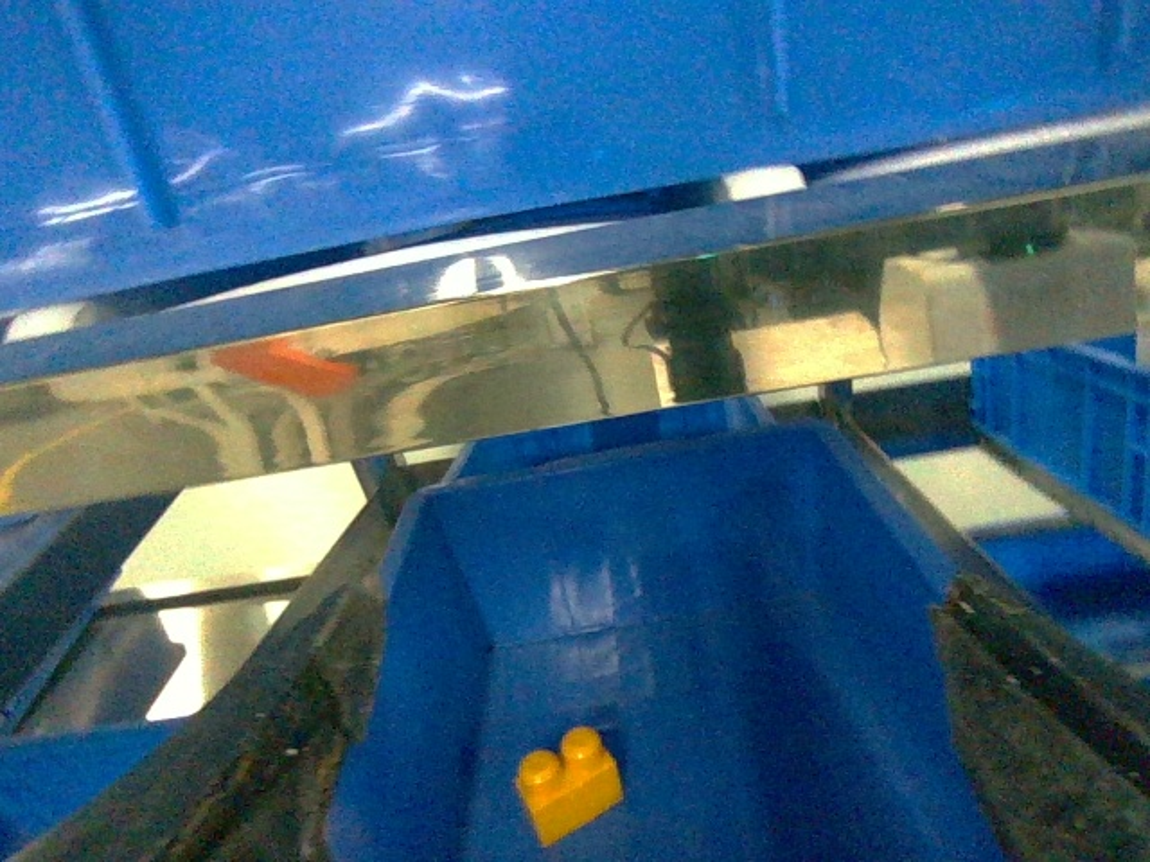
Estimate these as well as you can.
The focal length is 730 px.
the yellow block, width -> 2.6 inches
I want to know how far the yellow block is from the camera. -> 18.6 inches
